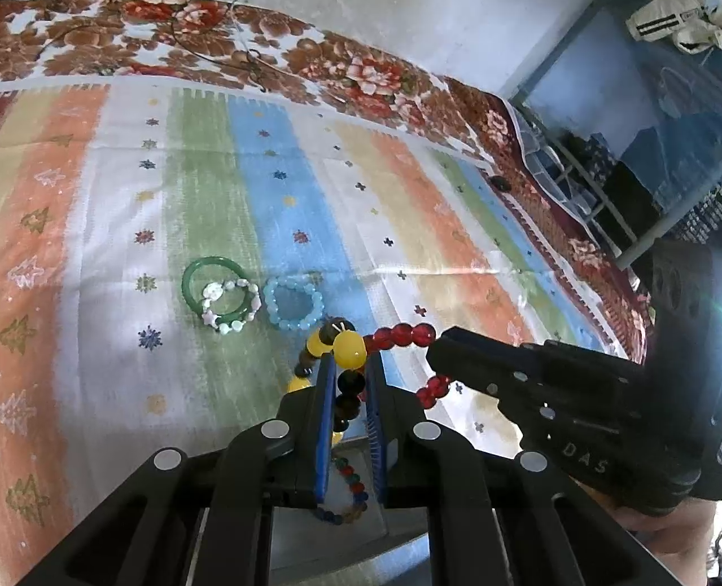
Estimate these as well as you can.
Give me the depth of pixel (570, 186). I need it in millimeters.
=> That's 1179 millimeters.
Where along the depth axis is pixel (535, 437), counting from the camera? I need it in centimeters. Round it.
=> Pixel (535, 437) sits about 11 centimeters away.
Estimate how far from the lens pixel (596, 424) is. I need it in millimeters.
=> The depth is 110 millimeters.
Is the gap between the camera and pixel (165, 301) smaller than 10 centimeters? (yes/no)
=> No.
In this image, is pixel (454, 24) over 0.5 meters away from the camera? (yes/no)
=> Yes.
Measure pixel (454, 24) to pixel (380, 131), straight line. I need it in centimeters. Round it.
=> Roughly 68 centimeters.
